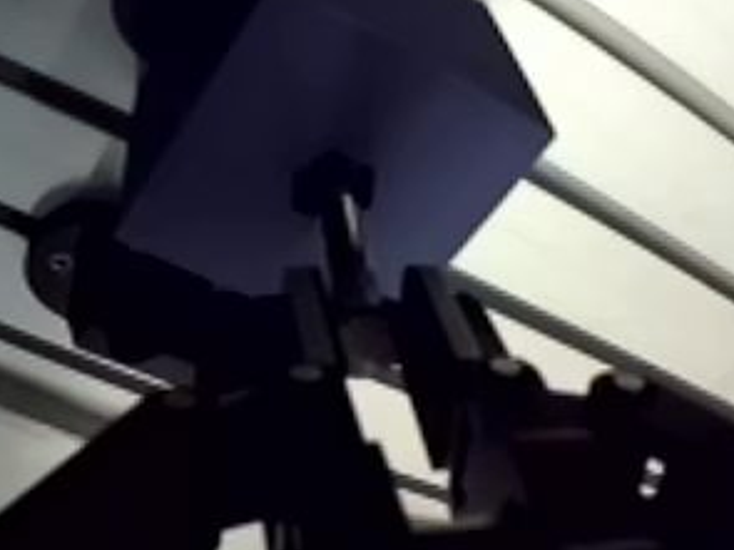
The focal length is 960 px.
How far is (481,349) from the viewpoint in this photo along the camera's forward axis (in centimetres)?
15.2

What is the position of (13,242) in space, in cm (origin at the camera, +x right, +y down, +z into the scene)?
(-11.6, -1.0, 29.9)

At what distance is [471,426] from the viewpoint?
0.138m

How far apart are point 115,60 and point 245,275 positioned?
0.082 meters

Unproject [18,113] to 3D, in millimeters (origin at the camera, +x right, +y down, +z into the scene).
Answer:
(-103, -48, 269)

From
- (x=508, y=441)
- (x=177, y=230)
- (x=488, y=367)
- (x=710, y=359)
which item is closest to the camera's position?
(x=508, y=441)

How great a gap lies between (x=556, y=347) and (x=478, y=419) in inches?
9.08

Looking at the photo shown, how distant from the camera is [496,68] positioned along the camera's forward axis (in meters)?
0.220

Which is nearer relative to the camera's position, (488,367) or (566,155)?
(488,367)

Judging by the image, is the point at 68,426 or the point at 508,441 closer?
the point at 508,441

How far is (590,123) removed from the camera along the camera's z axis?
295mm

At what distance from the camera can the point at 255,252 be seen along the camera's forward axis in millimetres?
224

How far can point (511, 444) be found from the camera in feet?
0.392

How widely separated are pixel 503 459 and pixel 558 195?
0.687ft

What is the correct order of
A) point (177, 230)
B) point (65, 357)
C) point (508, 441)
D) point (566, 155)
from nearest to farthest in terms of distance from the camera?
point (508, 441), point (177, 230), point (566, 155), point (65, 357)

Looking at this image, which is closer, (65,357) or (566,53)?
(566,53)

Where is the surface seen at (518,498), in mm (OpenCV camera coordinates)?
(19, 27, 112)

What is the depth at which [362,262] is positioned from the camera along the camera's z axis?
190mm

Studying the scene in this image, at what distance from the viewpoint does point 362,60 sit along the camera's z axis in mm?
195

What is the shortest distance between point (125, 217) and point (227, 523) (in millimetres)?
98

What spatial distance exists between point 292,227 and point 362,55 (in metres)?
0.046

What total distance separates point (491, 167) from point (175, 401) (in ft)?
0.364

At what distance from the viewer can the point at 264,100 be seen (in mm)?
198
